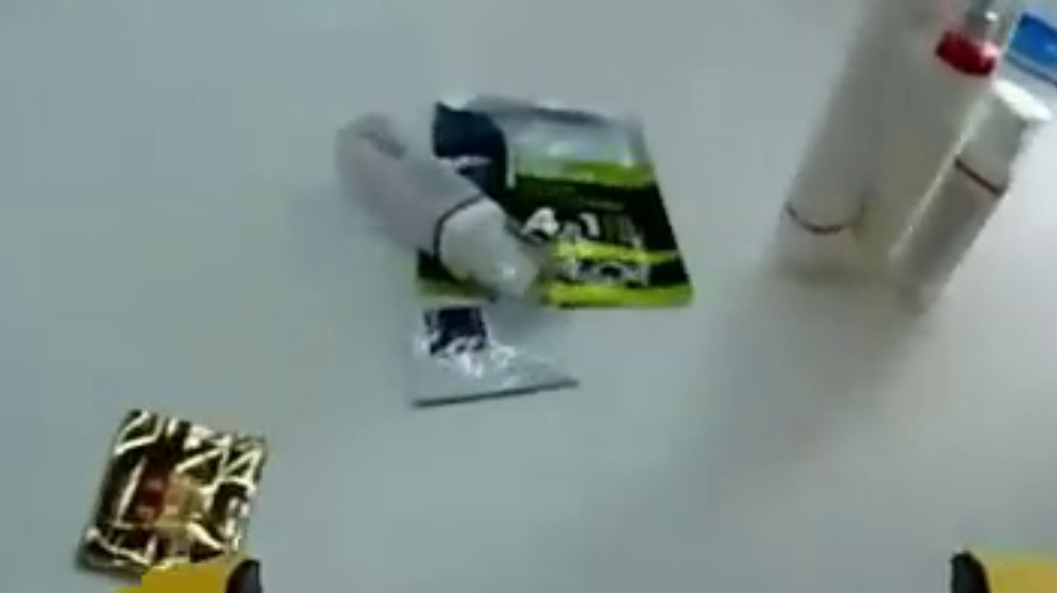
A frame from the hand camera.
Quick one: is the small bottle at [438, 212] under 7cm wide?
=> yep
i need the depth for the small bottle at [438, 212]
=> 250mm
